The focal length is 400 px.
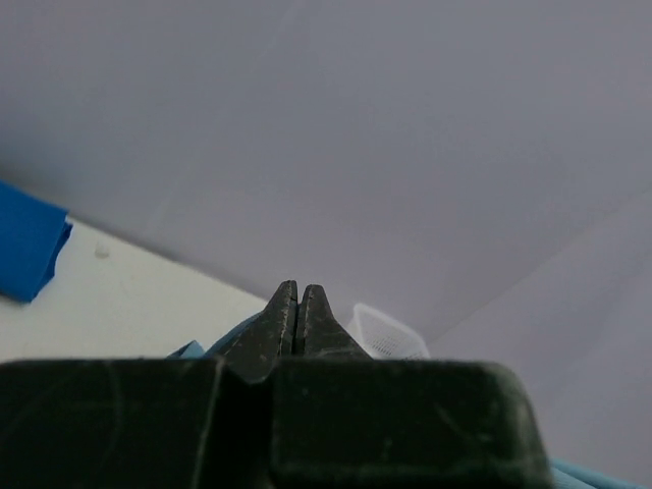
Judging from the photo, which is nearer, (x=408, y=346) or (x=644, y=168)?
(x=644, y=168)

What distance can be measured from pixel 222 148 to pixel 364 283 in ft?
1.528

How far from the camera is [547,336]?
0.910m

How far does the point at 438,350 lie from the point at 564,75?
74.4 centimetres

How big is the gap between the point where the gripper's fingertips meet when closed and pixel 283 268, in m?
0.755

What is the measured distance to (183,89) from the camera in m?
0.618

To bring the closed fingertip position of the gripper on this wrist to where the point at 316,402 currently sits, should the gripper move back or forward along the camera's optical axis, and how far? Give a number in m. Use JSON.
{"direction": "back", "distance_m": 0.117}

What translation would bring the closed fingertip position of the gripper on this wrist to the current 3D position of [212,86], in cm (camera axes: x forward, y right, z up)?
(47.2, -16.0, 27.0)

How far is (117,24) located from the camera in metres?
0.550

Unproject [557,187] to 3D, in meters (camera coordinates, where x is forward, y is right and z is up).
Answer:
(0.827, 0.499, 0.126)

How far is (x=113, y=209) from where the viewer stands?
2.464 feet

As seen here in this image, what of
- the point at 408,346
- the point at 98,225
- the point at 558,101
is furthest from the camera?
the point at 408,346

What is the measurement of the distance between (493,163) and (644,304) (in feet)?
1.368

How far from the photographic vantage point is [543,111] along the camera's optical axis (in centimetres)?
71.1

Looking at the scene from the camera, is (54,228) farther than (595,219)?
No

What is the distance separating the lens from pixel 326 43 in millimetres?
599

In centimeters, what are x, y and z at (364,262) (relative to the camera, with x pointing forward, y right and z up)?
(91.5, 10.5, -3.2)

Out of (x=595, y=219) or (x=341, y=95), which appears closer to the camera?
(x=341, y=95)

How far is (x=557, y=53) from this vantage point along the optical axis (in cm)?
64.7

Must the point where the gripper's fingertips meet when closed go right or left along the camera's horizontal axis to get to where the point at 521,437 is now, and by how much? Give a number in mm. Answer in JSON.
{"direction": "right", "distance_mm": 21}

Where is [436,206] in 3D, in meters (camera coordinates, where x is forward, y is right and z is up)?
(0.830, 0.245, 0.087)

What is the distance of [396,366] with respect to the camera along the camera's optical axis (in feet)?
0.111

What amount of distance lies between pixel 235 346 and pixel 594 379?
37.55 inches

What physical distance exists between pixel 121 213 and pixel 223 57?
0.359 metres

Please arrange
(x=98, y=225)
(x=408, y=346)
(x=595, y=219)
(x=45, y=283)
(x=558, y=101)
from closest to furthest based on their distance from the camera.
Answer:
(x=45, y=283) < (x=558, y=101) < (x=98, y=225) < (x=595, y=219) < (x=408, y=346)

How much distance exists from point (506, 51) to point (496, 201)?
0.994 ft

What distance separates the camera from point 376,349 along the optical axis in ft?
3.585
